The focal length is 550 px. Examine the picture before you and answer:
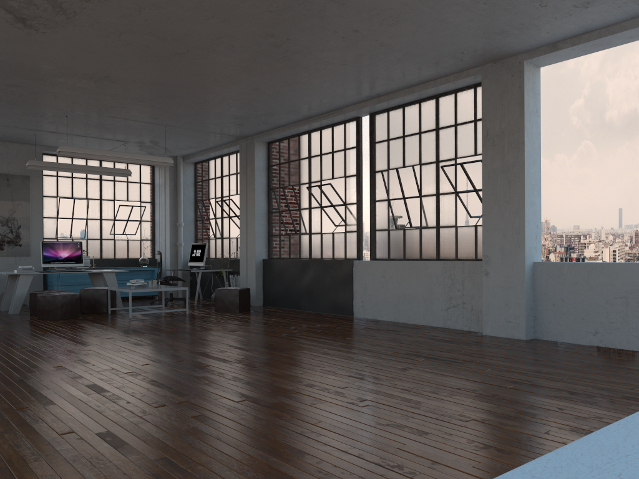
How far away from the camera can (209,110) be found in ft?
28.5

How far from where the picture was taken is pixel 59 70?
6778mm

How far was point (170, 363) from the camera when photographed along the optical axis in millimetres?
5010

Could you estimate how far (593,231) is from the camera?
32525 millimetres

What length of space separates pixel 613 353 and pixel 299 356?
10.1 feet

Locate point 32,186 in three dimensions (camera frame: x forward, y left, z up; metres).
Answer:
(11.33, 5.89, 1.41)

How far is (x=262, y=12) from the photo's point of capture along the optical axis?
5.20 metres

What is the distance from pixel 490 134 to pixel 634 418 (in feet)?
22.1

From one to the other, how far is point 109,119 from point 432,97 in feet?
17.5

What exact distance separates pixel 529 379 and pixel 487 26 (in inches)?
137

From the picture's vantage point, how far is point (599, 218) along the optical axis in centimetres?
3222

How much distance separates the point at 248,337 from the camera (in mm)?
6628

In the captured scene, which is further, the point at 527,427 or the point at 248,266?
the point at 248,266

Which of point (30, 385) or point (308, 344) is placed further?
point (308, 344)

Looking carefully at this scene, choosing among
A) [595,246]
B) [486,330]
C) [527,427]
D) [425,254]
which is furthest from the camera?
[595,246]

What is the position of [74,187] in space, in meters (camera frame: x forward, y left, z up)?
(12.16, 5.38, 1.48)

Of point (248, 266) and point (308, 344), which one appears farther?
point (248, 266)

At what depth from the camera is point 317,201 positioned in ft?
31.1

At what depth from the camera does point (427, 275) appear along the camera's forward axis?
7.59 metres

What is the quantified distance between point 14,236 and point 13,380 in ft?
25.5

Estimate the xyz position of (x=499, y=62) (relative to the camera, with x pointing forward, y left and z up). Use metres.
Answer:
(6.51, -2.12, 2.27)

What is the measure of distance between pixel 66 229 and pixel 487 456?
11.5 m

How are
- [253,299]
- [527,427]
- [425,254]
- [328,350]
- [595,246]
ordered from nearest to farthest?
[527,427], [328,350], [425,254], [253,299], [595,246]
